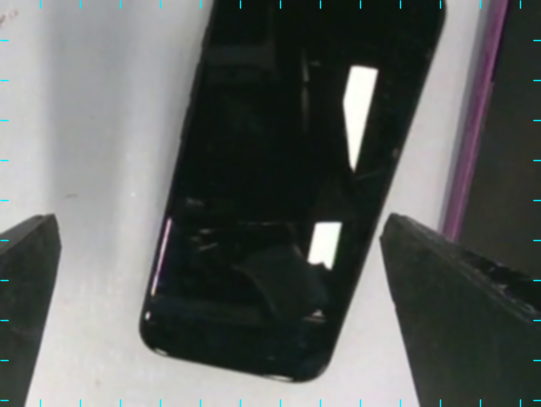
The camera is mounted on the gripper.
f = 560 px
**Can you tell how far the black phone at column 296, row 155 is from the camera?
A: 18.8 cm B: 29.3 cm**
A

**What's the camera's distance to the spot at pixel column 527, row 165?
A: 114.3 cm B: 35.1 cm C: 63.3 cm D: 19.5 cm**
D

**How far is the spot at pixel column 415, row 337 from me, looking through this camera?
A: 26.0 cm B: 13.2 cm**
B

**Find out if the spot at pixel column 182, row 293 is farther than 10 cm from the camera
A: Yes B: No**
A

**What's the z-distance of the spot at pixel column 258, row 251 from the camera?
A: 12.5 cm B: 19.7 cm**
B

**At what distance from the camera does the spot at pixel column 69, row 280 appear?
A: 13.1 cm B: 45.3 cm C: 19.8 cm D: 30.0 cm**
C

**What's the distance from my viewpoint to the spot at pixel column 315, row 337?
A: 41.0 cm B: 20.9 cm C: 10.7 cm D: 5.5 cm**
B

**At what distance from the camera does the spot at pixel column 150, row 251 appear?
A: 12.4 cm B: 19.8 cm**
B

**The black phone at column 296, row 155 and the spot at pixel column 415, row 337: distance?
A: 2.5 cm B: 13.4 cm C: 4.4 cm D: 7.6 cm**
D

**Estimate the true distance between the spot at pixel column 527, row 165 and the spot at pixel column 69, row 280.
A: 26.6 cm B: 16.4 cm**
B

